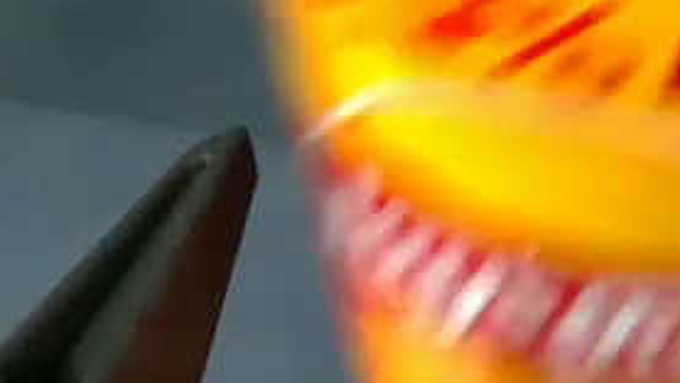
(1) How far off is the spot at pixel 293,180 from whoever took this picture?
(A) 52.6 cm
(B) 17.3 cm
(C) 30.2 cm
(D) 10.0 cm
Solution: (C)
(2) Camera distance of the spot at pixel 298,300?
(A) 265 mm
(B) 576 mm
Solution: (A)
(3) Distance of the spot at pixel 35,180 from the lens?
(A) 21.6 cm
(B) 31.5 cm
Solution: (B)
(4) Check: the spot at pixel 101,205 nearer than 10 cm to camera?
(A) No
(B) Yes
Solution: (A)
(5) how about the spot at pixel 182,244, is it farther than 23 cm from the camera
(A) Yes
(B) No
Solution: (B)
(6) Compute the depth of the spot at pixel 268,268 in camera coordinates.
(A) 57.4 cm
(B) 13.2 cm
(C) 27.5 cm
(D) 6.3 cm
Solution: (C)
